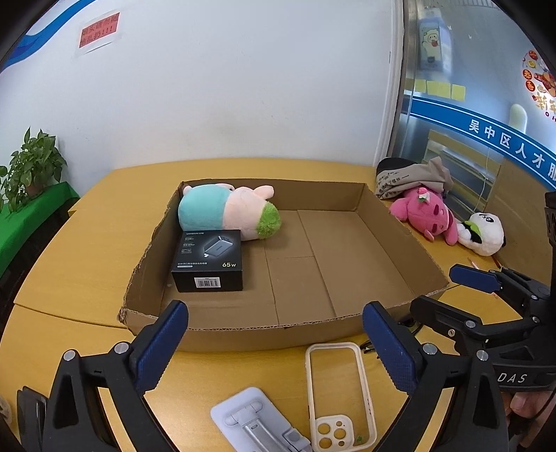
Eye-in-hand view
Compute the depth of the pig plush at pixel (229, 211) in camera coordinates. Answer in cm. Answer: approximately 35.1 cm
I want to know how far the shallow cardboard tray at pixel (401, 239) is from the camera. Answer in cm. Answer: approximately 37.0 cm
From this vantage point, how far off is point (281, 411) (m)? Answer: approximately 0.169 m
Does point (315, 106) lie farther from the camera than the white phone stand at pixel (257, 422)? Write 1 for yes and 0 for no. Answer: 1
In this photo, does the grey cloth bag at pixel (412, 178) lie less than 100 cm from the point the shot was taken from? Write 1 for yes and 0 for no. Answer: 1
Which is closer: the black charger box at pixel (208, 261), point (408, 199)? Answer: the black charger box at pixel (208, 261)
